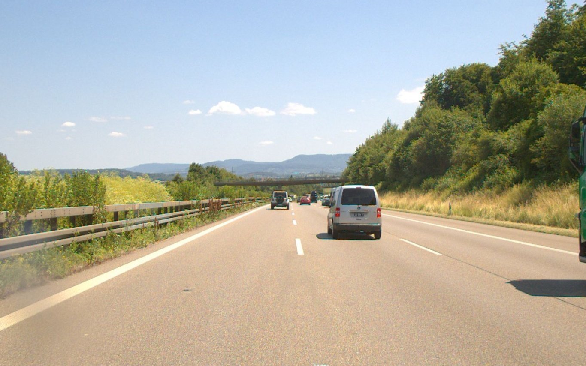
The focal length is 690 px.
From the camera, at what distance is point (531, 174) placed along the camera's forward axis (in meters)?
53.0

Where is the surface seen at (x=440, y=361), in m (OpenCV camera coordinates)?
(1.36, 1.57, 6.37)

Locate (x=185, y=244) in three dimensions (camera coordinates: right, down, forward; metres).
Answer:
(-3.18, 1.74, 20.34)

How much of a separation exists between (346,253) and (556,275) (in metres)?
5.79

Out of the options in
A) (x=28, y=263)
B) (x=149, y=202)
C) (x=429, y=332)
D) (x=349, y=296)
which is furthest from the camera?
(x=149, y=202)

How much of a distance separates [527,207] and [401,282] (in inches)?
1191

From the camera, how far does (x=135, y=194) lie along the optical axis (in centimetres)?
2428

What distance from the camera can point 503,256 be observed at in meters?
17.6

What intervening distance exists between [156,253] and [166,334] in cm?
1001

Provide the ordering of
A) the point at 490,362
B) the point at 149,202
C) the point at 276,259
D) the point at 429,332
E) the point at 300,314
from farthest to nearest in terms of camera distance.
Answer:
1. the point at 149,202
2. the point at 276,259
3. the point at 300,314
4. the point at 429,332
5. the point at 490,362

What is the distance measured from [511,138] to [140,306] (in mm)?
49838

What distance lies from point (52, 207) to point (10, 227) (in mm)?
2001

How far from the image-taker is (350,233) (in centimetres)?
2341

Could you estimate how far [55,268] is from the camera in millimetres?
12125

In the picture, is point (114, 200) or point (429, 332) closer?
point (429, 332)

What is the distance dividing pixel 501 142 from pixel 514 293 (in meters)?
46.6

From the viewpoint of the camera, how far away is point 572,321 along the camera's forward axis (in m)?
8.51

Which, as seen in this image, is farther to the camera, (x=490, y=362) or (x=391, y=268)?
(x=391, y=268)

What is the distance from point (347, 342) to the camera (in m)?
7.13

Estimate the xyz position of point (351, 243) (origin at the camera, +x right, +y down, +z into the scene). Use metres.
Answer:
(1.82, 1.78, 21.31)

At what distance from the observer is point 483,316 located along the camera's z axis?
8781 millimetres

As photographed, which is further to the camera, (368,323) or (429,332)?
(368,323)

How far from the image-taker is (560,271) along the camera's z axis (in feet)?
46.5
